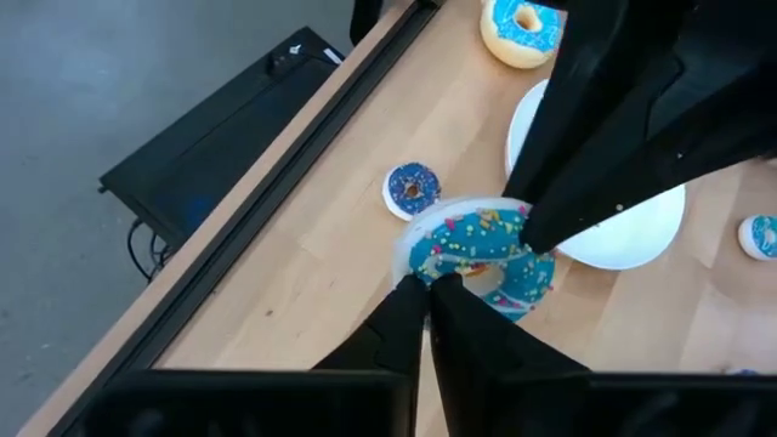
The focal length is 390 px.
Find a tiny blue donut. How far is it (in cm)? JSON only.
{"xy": [410, 183], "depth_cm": 32.8}
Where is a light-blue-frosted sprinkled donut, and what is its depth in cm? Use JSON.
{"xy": [519, 23], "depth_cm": 38.5}
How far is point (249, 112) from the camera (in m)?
0.68
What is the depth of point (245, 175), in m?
0.32
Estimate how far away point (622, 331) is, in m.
0.36
